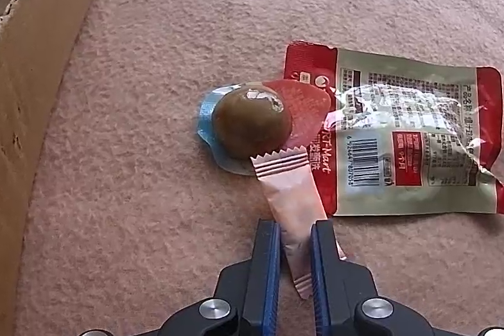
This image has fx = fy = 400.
In the camera view, does sliding the brown ball snack toward the red-trimmed packet @ (411, 139) mean moving it right or left?
Answer: right
After mirroring the image horizontally, which of the two has the smaller x coordinate, the red-trimmed packet @ (411, 139) or the brown ball snack?
Answer: the red-trimmed packet
